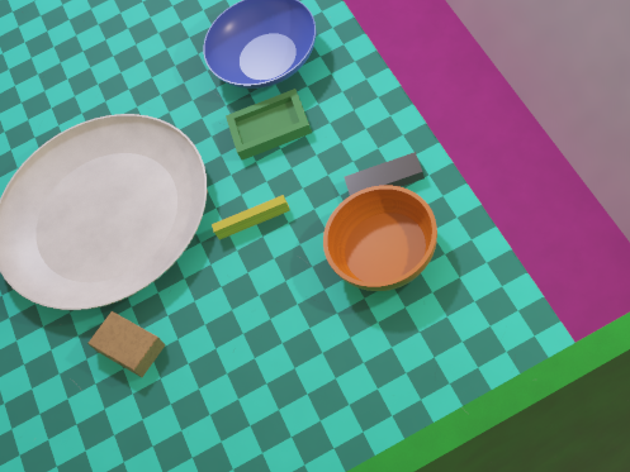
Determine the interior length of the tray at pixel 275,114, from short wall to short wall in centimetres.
6.8 cm
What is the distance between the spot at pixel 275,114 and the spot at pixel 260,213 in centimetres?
13.3 cm
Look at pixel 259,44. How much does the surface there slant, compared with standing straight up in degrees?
89°
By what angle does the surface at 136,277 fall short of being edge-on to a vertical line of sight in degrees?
71°
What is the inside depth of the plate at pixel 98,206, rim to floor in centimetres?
2.0 cm
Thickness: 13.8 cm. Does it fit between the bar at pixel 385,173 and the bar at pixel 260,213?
No
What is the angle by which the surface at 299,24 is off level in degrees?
40°
